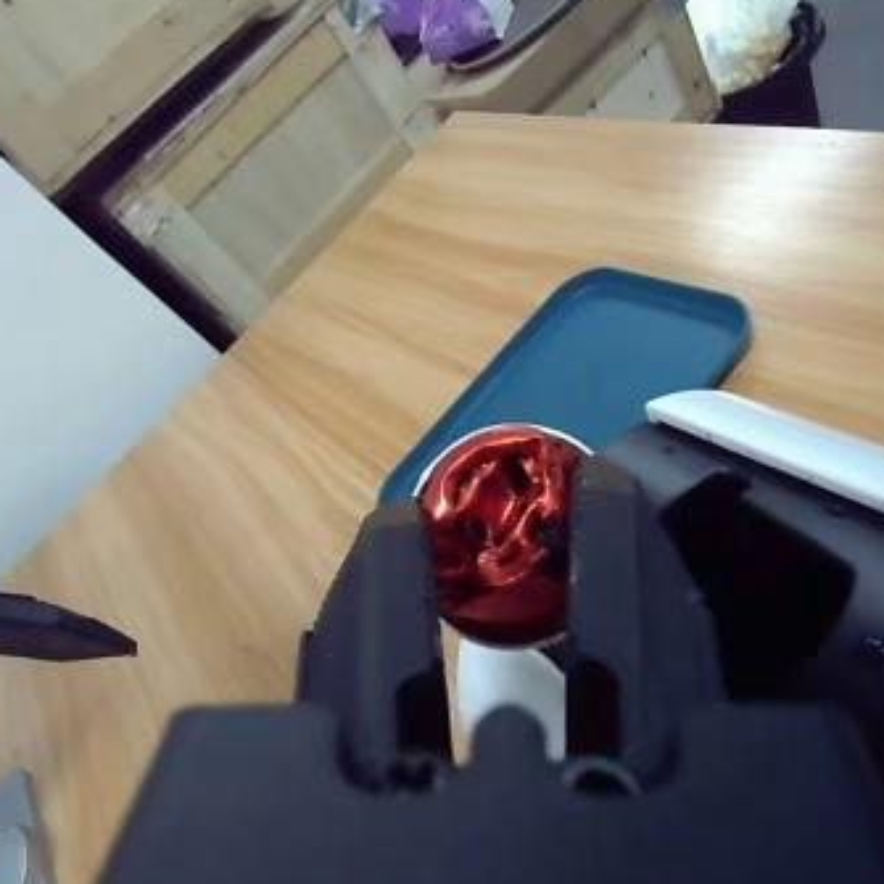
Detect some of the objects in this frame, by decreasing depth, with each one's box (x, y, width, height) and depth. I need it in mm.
1. black trash bin: [715, 3, 111, 124], 1545 mm
2. blue tray: [380, 269, 372, 235], 522 mm

